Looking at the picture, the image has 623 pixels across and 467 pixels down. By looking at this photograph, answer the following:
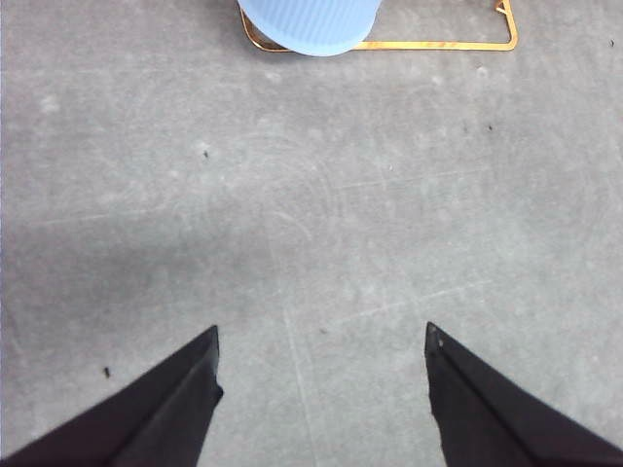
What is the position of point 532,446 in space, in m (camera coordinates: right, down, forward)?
(0.034, 0.035, 0.072)

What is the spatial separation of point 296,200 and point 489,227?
0.15 meters

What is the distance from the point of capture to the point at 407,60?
32.7 cm

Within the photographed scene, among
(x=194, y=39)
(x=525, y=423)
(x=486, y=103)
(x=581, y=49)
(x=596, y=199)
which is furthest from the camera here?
(x=581, y=49)

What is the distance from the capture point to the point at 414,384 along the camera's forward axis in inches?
10.76

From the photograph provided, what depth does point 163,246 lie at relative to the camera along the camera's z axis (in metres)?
0.24

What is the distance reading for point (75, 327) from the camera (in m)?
0.21

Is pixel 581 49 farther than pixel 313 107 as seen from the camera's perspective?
Yes

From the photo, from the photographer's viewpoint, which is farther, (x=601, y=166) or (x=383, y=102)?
(x=601, y=166)

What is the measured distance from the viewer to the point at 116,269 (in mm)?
226

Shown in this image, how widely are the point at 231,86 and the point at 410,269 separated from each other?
0.531 feet

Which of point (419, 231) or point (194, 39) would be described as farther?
point (419, 231)

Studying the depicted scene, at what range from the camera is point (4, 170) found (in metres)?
0.22

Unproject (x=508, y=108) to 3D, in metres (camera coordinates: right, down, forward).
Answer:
(0.148, -0.100, 0.356)

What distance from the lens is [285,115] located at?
28.1cm

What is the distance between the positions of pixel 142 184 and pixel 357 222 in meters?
0.13

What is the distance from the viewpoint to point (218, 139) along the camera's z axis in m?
0.26

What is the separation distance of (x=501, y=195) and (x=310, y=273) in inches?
6.56

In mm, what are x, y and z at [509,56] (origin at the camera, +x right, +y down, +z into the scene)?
(154, -146, 368)

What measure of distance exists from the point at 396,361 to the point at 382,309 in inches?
1.27

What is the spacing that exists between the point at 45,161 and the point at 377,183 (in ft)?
0.62

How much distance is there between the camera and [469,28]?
358mm

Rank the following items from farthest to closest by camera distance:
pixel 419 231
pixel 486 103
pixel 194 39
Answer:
pixel 486 103, pixel 419 231, pixel 194 39
